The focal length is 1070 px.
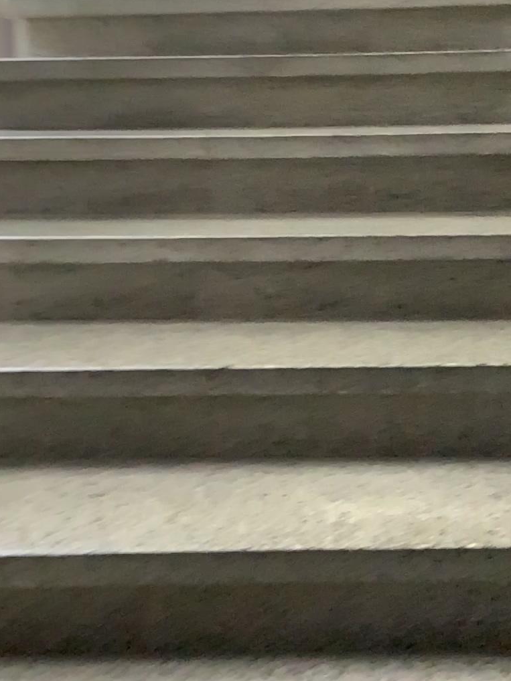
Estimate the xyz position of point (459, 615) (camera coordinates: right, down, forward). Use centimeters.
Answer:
(27, 36, 139)

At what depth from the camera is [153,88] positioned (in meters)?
2.47

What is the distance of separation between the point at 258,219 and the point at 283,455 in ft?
2.01

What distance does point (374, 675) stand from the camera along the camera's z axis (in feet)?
4.44

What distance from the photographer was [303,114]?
228 centimetres

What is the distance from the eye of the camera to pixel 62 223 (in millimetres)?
2097

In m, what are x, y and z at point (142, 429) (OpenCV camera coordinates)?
(-0.18, 0.14, 1.70)

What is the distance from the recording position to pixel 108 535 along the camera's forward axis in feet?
4.66

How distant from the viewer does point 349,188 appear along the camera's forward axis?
2.14 m

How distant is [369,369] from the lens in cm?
164

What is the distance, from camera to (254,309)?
1939mm

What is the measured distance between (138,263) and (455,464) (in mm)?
678

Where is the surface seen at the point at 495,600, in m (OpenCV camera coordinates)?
(0.31, 0.34, 1.38)

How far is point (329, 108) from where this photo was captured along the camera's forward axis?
2295mm
